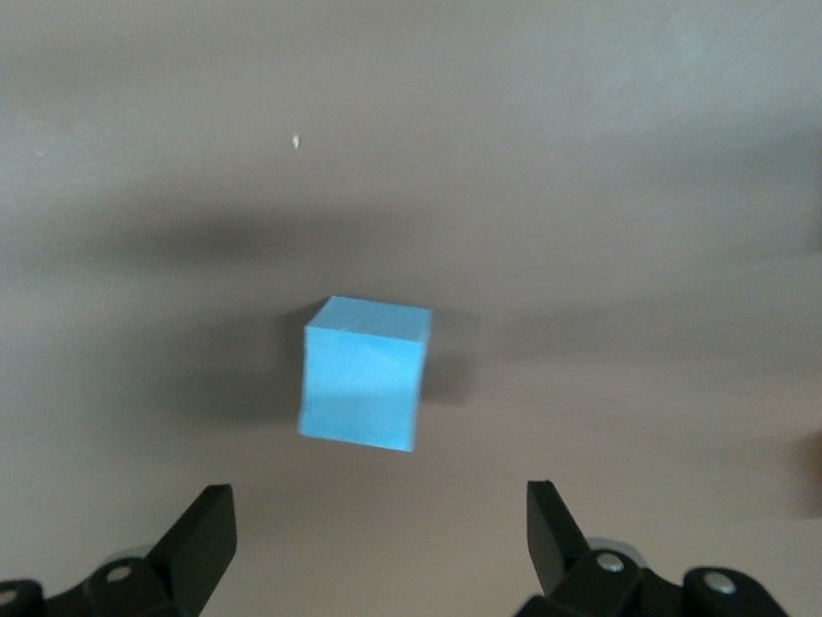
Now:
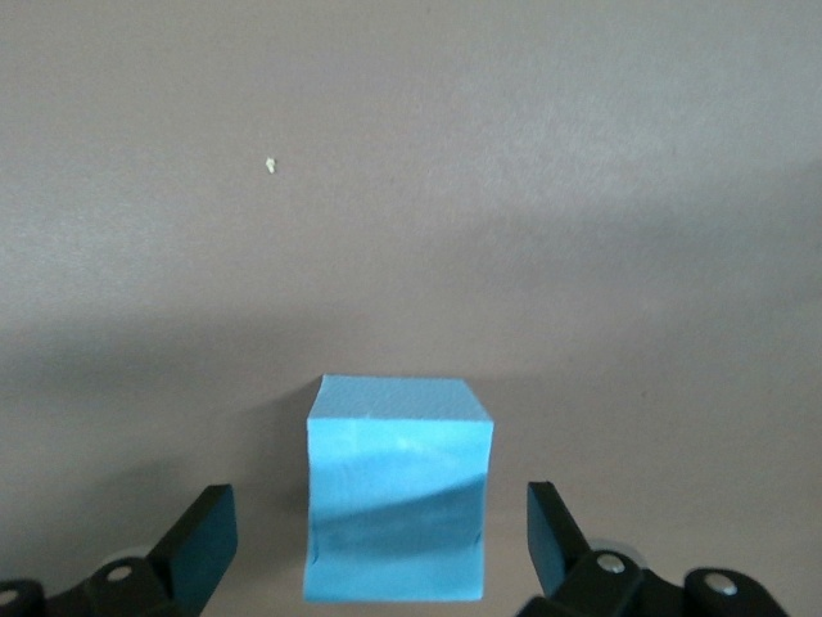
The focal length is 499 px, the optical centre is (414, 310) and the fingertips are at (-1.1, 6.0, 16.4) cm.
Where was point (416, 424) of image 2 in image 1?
[376, 338]
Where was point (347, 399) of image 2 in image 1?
[340, 314]
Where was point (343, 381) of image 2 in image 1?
[345, 301]
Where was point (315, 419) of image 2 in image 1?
[309, 325]
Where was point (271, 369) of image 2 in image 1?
[296, 287]
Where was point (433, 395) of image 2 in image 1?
[401, 318]
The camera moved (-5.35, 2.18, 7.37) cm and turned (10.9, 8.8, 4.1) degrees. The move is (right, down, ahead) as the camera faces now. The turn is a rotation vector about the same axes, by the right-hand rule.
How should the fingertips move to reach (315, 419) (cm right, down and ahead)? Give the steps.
Match in image 1: (309, 325)
Lens distortion: small
Corrected for the turn = (309, 325) rotated by (-10.9, -8.8, -4.1) degrees = (226, 436)
Disparity in x = 226 − 315 = -89 px
Pixels from centre = 226 − 414 = -188 px
Depth = (focal length × move right − pixels from centre × move ahead) ÷ disparity = (499 × (-5.35) − (-188) × 7.37) ÷ (-89) = (-2669.65 − (-1385.56)) ÷ (-89) = -1284.09 ÷ (-89) = 14.4 cm
Right of the camera = (x − centre x) × depth ÷ focal length = (315 − 414) × 14.4 ÷ 499 = -2.9 cm
Down from the camera = (y − centre y) × depth ÷ focal length = (419 − 310) × 14.4 ÷ 499 = 3.1 cm
From the fingertips = (right, down, depth) − fingertips = (-2.9, 3.1, 14.4) − (-1.1, 6.0, 16.4) = (-1.8, -2.9, -2.0) cm
If I closed now, would that point be between the fingertips? no
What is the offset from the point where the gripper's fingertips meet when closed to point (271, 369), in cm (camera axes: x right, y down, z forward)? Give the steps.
Match in image 1: (296, 287)
Lens distortion: small
Corrected for the turn = (296, 287) rotated by (-10.9, -8.8, -4.1) degrees = (211, 396)
Disparity in x = 211 − 271 = -60 px
Pixels from centre = 211 − 414 = -203 px
Depth = (focal length × move right − pixels from centre × move ahead) ÷ disparity = (499 × (-5.35) − (-203) × 7.37) ÷ (-60) = (-2669.65 − (-1496.11)) ÷ (-60) = -1173.54 ÷ (-60) = 19.6 cm
Right of the camera = (x − centre x) × depth ÷ focal length = (271 − 414) × 19.6 ÷ 499 = -5.6 cm
Down from the camera = (y − centre y) × depth ÷ focal length = (369 − 310) × 19.6 ÷ 499 = 2.3 cm
From the fingertips = (right, down, depth) − fingertips = (-5.6, 2.3, 19.6) − (-1.1, 6.0, 16.4) = (-4.5, -3.7, 3.2) cm
If I closed now, would that point be between the fingertips? no
